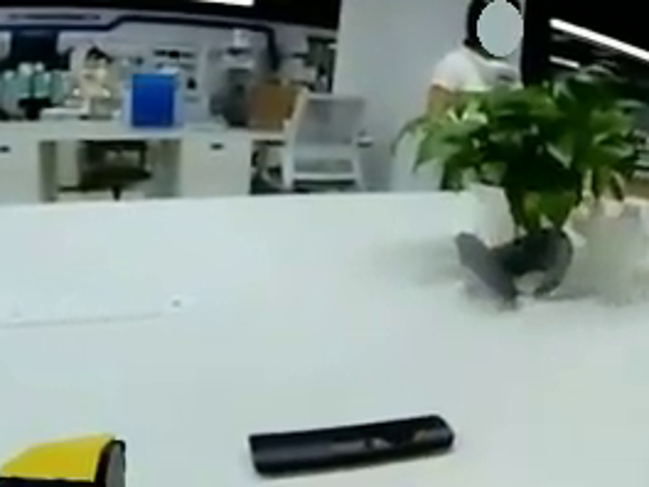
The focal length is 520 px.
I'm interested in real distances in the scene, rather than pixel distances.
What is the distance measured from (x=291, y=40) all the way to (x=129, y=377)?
496.2 cm

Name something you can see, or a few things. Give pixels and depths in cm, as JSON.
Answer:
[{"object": "potted green plant", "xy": [534, 148], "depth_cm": 66.7}, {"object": "white pillar", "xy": [426, 28], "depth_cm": 293.5}, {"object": "slim black remote control", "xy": [350, 439], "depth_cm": 35.6}]

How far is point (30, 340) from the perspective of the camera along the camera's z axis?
47.2 cm

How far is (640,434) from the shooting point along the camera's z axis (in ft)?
1.166

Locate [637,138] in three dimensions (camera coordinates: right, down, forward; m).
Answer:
(0.466, -0.151, 0.664)

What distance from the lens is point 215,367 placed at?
1.545 feet

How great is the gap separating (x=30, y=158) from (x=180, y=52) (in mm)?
3176

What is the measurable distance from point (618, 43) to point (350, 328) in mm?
4342

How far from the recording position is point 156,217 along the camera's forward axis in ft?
3.164

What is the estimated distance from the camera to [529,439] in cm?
36.8

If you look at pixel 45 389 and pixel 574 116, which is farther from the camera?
pixel 574 116

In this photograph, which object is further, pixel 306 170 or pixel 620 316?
pixel 306 170

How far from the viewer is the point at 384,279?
719 millimetres

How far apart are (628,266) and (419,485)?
504 mm

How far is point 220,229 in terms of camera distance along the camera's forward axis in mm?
919

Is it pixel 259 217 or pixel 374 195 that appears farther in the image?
pixel 374 195

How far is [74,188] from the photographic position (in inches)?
134.85

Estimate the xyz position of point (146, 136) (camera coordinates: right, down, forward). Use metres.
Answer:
(-1.003, -0.564, 2.726)
